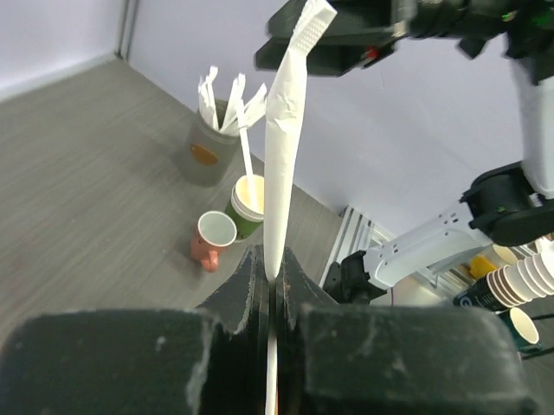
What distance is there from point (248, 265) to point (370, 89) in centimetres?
70.4

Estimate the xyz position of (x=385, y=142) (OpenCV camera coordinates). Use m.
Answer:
(0.250, -0.156, 0.786)

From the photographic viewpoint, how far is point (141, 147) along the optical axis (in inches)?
28.16

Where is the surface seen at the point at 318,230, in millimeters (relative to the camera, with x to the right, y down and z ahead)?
(99, 51, 820)

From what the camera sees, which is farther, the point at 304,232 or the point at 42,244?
the point at 304,232

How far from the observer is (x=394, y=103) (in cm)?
72.7

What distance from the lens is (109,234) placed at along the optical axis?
0.57 metres

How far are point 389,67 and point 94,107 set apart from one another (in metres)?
0.62

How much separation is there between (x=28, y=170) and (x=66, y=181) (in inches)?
2.25

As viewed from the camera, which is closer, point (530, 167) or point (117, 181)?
point (530, 167)

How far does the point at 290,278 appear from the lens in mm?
101

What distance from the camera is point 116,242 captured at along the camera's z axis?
56.8cm

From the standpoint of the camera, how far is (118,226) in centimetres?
58.7

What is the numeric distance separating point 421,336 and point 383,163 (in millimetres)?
834

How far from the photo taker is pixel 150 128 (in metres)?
0.76

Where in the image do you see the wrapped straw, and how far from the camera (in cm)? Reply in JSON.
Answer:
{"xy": [284, 130], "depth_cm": 10.7}

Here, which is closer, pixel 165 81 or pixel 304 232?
pixel 304 232

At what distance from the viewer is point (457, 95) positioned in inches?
26.57
